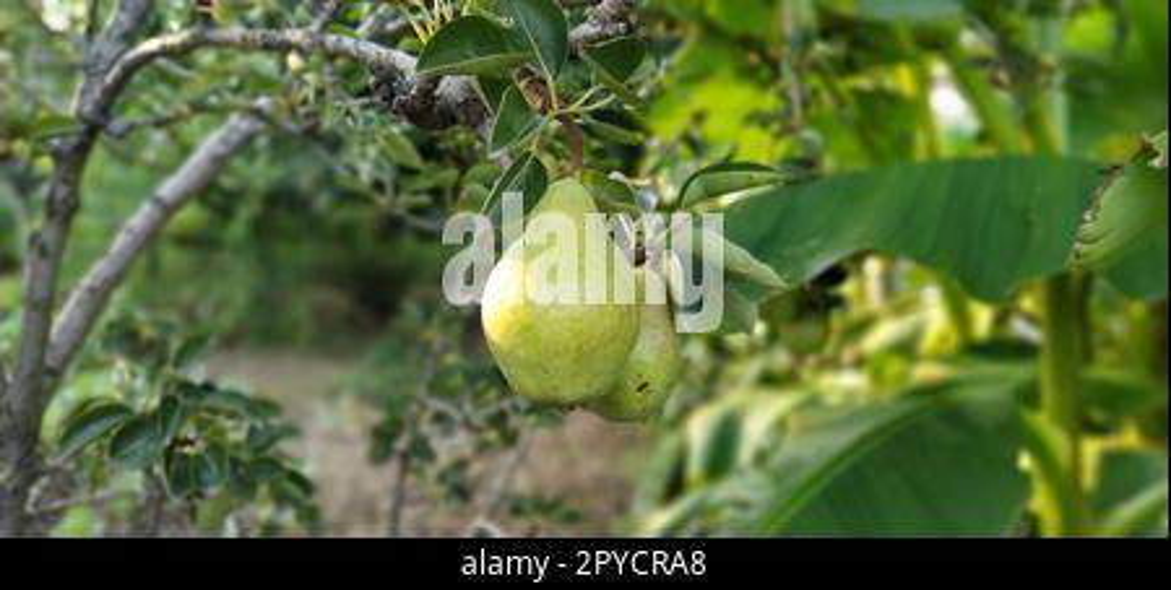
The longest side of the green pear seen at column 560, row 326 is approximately 10 centimetres.
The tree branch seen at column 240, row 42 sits 114 centimetres from the camera.
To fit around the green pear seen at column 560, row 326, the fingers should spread 7 centimetres.
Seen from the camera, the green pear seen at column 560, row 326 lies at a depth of 91 centimetres.
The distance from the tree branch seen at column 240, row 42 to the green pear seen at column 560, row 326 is 33 centimetres.
